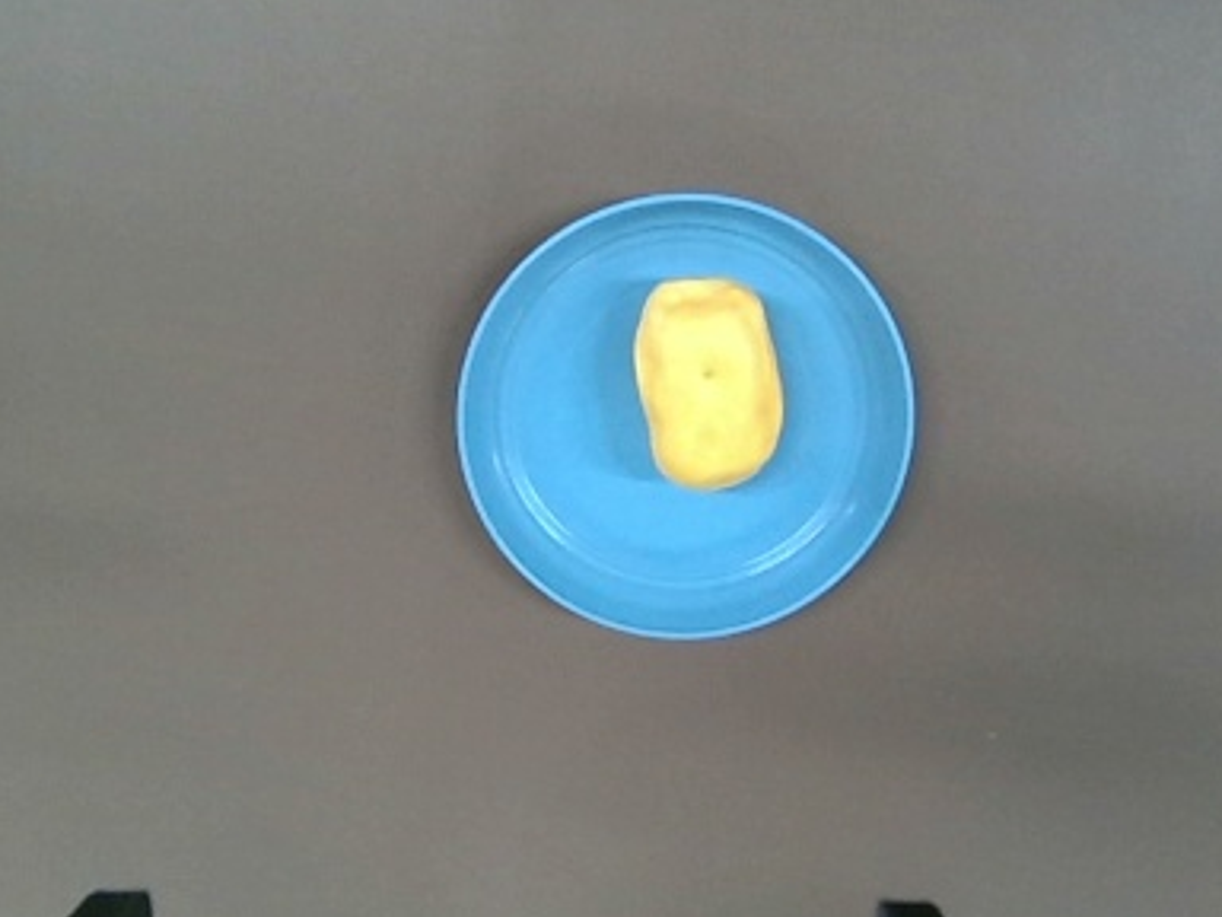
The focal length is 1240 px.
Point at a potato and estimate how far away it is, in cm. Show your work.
Position in the image: (708, 377)
Edges: (691, 277), (725, 484)
Size in pixels = √((725 − 691)² + (484 − 277)²) = 210 px
Actual size ≈ 8.7 cm
Depth = focal length × actual size ÷ size in pixels = 1240 × 8.7 ÷ 210 = 51.4 cm
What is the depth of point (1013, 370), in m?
0.547
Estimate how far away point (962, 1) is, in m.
0.506
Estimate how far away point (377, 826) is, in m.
0.619
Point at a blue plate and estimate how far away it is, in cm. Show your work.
Position in the image: (650, 555)
Edges: (459, 417), (911, 417)
Size in pixels = 911 − 459 = 452 px
Actual size ≈ 19.7 cm
Depth = focal length × actual size ÷ size in pixels = 1240 × 19.7 ÷ 452 = 54.0 cm
